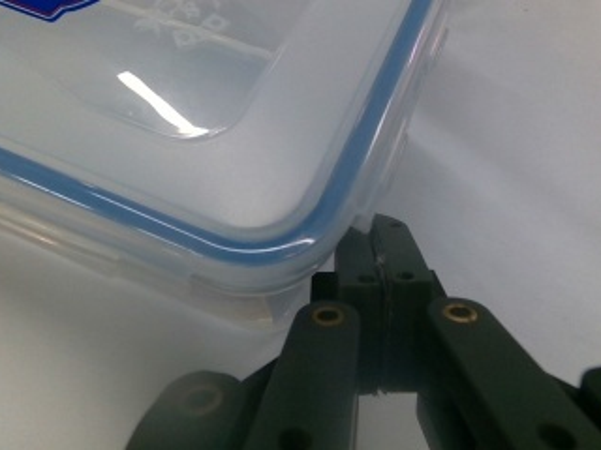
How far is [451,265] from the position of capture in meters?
0.141

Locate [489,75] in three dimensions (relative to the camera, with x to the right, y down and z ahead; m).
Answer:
(0.089, -0.071, 0.185)

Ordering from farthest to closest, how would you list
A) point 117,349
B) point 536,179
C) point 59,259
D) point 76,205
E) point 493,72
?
point 493,72, point 536,179, point 59,259, point 117,349, point 76,205

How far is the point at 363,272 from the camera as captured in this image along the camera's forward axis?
0.275 ft

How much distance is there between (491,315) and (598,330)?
9.6 centimetres

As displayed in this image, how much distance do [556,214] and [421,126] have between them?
64 millimetres

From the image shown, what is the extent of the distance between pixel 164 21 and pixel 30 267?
13.6cm

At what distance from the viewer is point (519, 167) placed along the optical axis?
0.161 metres

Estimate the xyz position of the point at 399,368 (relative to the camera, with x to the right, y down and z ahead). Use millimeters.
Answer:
(20, 29, 80)

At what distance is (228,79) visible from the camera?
0.624ft

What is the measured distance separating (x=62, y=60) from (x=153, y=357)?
0.518 ft

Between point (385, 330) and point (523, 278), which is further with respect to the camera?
point (523, 278)

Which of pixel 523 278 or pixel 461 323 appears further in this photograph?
pixel 523 278

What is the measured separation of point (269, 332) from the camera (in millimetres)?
124

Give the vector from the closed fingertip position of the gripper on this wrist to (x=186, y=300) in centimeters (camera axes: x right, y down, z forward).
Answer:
(-5.1, 1.7, 1.4)

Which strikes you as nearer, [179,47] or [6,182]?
[6,182]

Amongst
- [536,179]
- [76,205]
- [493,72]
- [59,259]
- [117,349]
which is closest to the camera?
[76,205]

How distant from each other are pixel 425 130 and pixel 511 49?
0.243 feet

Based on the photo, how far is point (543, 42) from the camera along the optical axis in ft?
0.647

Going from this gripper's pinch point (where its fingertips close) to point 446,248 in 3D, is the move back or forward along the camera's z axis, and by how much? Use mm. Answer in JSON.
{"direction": "forward", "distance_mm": 33}

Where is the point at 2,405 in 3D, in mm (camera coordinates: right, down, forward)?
(-88, 54, 128)

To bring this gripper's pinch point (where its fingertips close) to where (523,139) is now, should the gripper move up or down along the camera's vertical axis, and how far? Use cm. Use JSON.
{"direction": "up", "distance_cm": 4.3}

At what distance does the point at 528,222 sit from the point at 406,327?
0.098m

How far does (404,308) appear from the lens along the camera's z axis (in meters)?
0.079

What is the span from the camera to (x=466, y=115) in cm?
17.4

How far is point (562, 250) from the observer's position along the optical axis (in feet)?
0.471

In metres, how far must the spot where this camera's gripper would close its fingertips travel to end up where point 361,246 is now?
0.015
